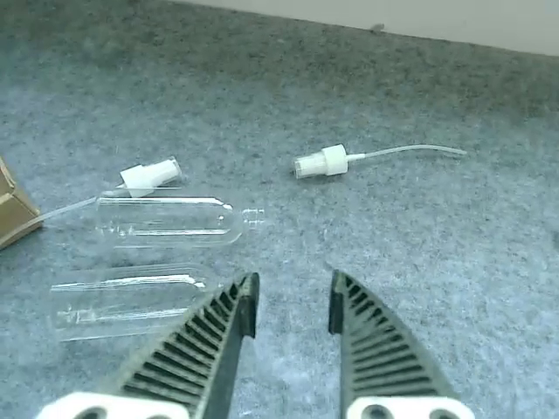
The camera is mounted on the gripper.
1. What is the direct line distance between the spot at [318, 180] and the spot at [265, 58] (centimetres)?
Roughly 14.8 centimeters.
2. How much distance separates the camera from the spot at [353, 291] (centimetres)?
Roughly 11.9 centimeters.
3. Is the gap between the camera and the spot at [318, 180] smaller than 20 centimeters? Reply YES or NO.
NO.
4. How far does the camera sit from the spot at [480, 305] (centimetres)?
Roughly 26.6 centimeters.
5. The spot at [243, 117] is less than 50 centimeters from camera, true? Reply YES or NO.
YES.
6. From the camera's point of view, is the spot at [426, 215] or the spot at [253, 60] farther away?
The spot at [253, 60].
